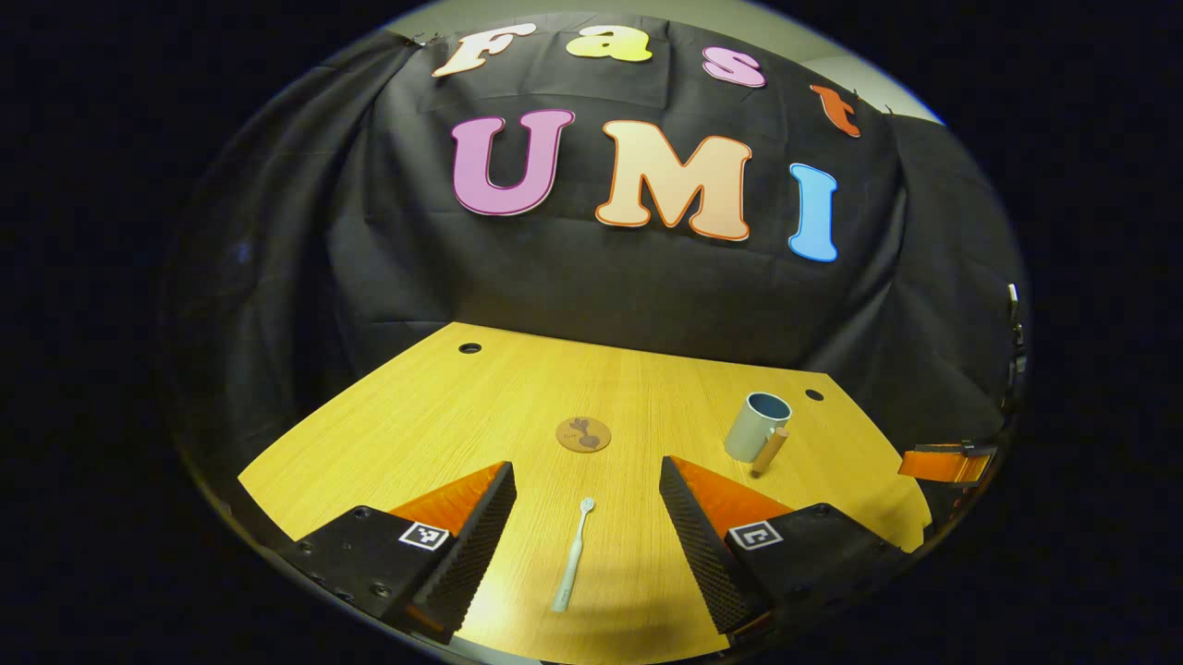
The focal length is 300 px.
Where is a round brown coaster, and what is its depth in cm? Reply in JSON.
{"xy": [583, 433], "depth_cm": 41.0}
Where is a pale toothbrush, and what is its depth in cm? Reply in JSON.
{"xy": [574, 553], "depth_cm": 21.8}
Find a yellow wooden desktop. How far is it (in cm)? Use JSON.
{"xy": [443, 416], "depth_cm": 40.8}
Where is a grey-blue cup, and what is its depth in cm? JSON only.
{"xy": [756, 428], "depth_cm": 33.1}
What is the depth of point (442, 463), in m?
0.32
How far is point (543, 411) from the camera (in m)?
0.46
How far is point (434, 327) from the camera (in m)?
0.73
